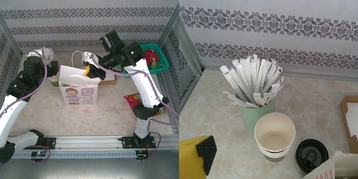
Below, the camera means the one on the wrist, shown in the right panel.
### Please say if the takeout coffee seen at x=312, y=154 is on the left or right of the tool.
right

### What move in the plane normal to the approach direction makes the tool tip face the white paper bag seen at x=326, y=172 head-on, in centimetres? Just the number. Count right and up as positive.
[5.3, -11.6]

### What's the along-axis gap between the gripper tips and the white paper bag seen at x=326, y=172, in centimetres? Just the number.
6.1

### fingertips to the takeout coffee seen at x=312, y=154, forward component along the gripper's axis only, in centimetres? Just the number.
22.6

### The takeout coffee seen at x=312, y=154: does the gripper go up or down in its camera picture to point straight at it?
down

